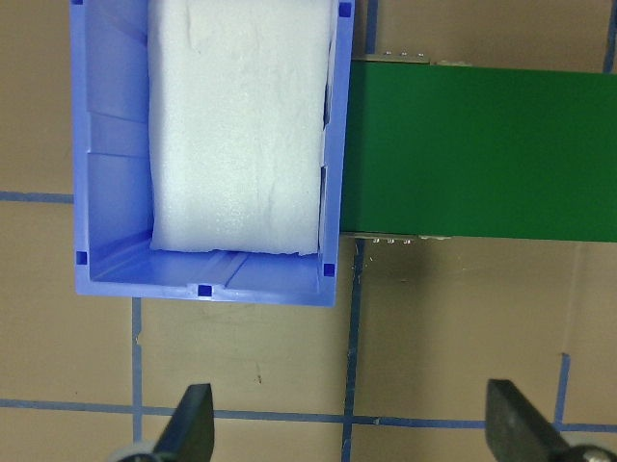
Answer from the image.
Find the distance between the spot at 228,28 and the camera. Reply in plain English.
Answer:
Approximately 41.9 cm.
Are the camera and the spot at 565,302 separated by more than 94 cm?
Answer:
nope
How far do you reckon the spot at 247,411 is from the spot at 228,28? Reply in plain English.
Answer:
Just about 40.6 cm.
